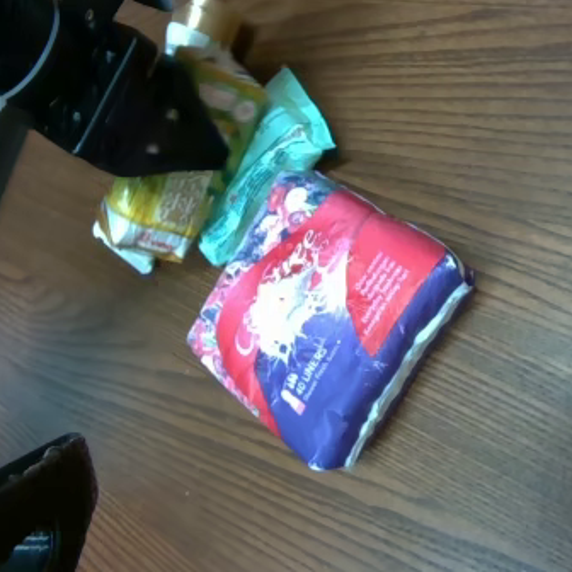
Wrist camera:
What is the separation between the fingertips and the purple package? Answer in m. 0.191 m
